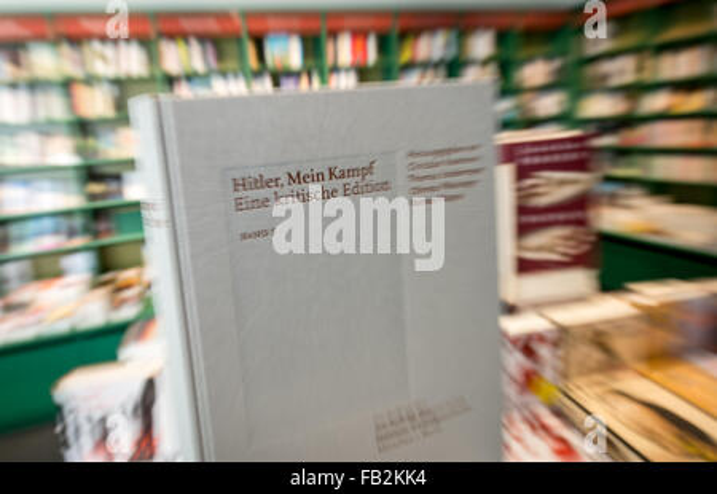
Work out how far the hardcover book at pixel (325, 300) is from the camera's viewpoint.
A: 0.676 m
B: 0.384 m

B: 0.384 m

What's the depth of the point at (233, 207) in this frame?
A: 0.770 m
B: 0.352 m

B: 0.352 m

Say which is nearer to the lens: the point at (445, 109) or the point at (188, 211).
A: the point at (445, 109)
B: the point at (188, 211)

B: the point at (188, 211)

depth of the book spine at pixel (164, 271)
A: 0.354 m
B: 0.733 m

A: 0.354 m

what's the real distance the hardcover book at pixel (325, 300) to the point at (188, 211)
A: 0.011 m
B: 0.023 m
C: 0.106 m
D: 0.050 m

C: 0.106 m

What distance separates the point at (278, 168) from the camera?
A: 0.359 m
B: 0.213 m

A: 0.359 m

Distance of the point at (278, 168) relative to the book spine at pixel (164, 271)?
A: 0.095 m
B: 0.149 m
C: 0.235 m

A: 0.095 m

